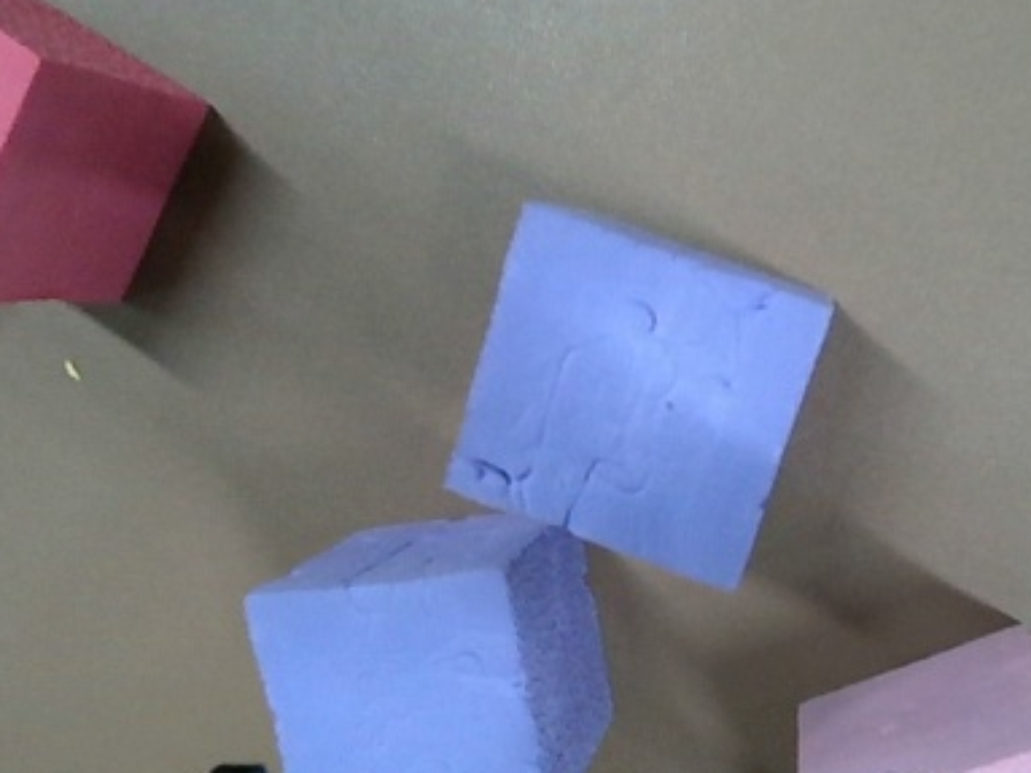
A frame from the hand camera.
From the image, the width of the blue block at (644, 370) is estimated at 6.1 centimeters.
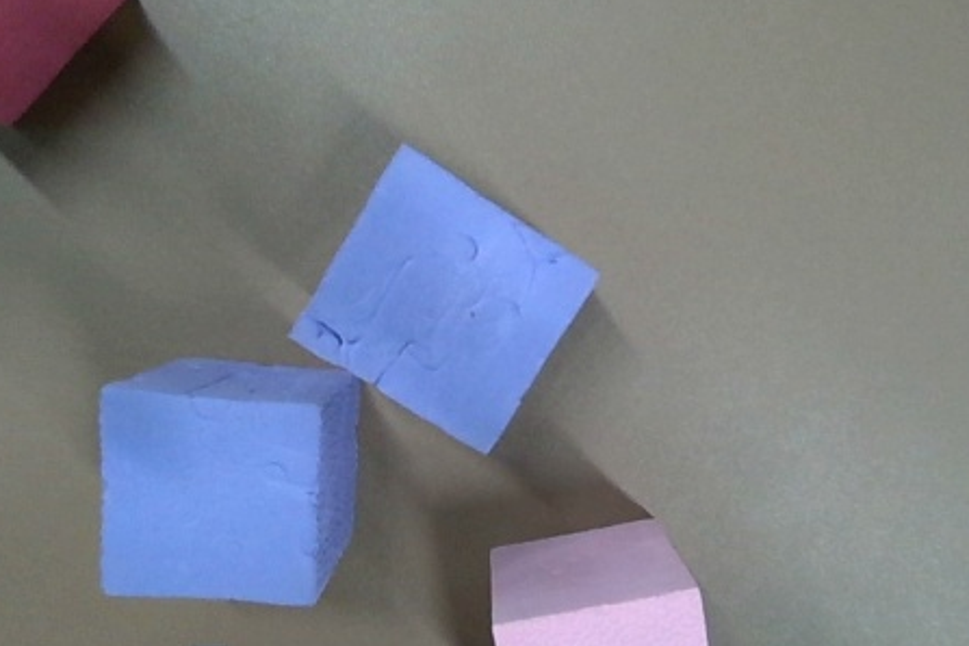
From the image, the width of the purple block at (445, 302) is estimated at 6.0 centimeters.
